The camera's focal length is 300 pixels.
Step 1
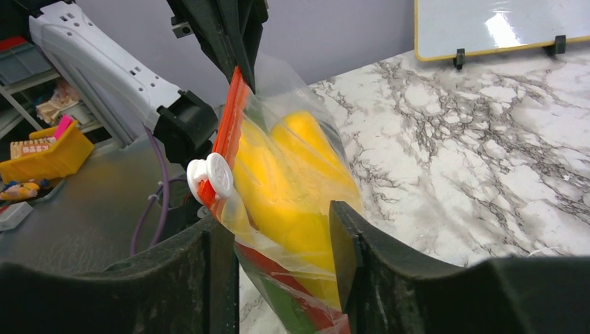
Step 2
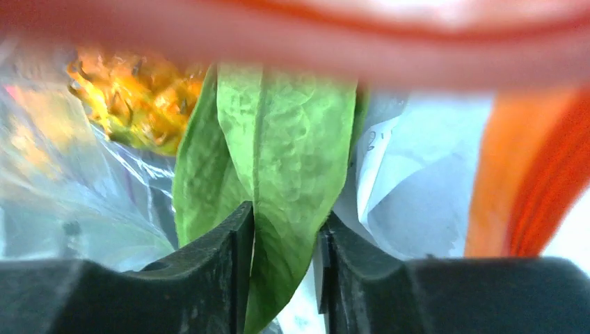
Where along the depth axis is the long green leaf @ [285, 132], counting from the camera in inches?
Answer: 4.8 inches
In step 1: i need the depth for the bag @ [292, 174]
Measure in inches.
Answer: 6.8 inches
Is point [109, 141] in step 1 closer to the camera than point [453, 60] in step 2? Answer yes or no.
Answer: No
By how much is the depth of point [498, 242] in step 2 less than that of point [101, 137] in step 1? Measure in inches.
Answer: 77.4 inches
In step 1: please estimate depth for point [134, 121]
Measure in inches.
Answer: 29.1 inches
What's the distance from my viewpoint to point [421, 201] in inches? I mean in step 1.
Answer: 14.7 inches
